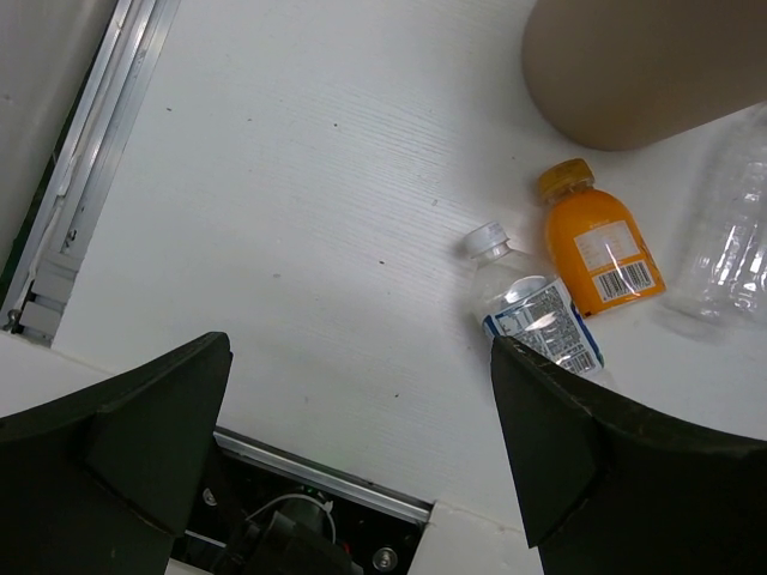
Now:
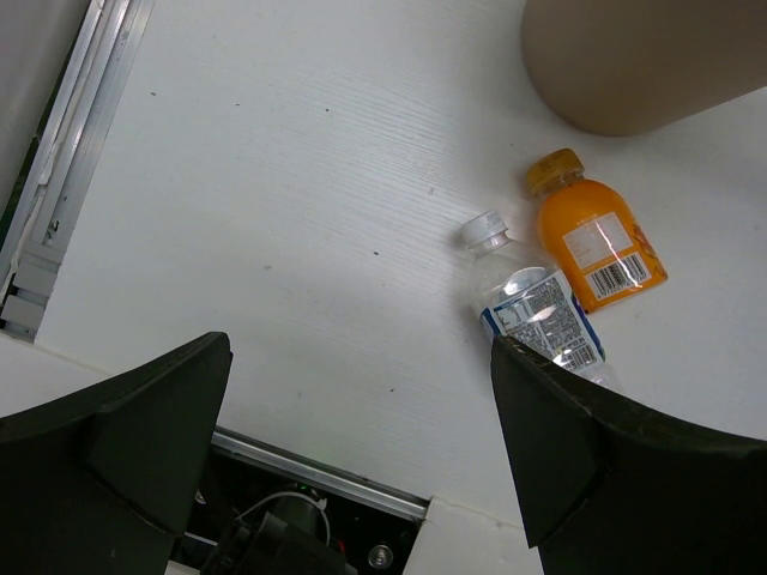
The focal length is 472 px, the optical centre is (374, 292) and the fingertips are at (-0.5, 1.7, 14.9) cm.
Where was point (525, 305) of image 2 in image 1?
[526, 313]
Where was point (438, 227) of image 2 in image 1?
[441, 237]
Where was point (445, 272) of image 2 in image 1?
[448, 281]
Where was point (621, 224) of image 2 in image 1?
[630, 232]
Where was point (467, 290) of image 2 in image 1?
[470, 298]
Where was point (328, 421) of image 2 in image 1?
[334, 425]
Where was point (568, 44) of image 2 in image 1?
[567, 64]
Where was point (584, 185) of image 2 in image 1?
[592, 194]
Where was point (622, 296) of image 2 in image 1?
[621, 303]
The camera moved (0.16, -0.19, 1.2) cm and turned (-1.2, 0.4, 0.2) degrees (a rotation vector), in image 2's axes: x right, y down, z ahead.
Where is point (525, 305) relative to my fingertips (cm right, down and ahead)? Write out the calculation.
Match in image 1: (526, 313)
Lens distortion: small
Without the rotation = (526, 313) rotated by (1.2, -0.4, -0.2) degrees = (522, 303)
Disparity in x = 522 - 525 = -3 px, too small to triangulate
Depth by eye ≈ 31.5 cm
Right of the camera = (x - centre x) · depth / focal length = (525 - 374) · 31.5 / 472 = 10.1 cm
Down from the camera = (y - centre y) · depth / focal length = (305 - 292) · 31.5 / 472 = 0.9 cm
From the fingertips = (right, down, depth) - fingertips = (10.1, 0.9, 31.5) - (-0.5, 1.7, 14.9) = (10.6, -0.8, 16.6) cm
Would the fingertips close on that exact spot? no
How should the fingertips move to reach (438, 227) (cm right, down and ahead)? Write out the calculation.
Match in image 1: (441, 237)
Lens distortion: small
Without the rotation = (441, 237) rotated by (1.2, -0.4, -0.2) degrees = (438, 227)
Disparity in x = 438 - 438 = 0 px, too small to triangulate
Depth by eye ≈ 37.5 cm
Right of the camera = (x - centre x) · depth / focal length = (438 - 374) · 37.5 / 472 = 5.1 cm
Down from the camera = (y - centre y) · depth / focal length = (227 - 292) · 37.5 / 472 = -5.2 cm
From the fingertips = (right, down, depth) - fingertips = (5.1, -5.2, 37.5) - (-0.5, 1.7, 14.9) = (5.6, -6.9, 22.6) cm
Would the fingertips close on that exact spot? no
